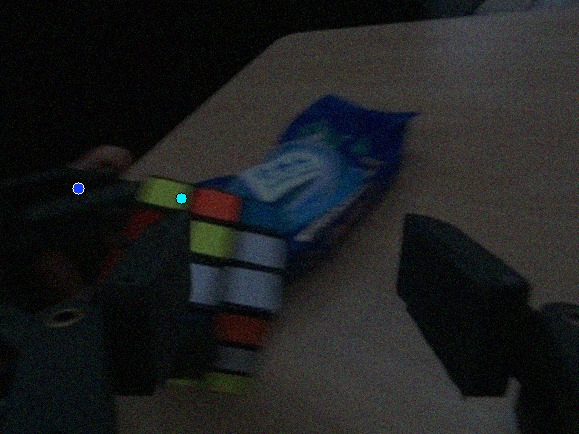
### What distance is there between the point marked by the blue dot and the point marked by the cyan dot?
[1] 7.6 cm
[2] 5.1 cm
2

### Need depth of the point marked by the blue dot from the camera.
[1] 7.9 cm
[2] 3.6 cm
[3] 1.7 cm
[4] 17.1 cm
4

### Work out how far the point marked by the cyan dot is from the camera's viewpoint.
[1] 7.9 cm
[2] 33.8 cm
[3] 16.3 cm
3

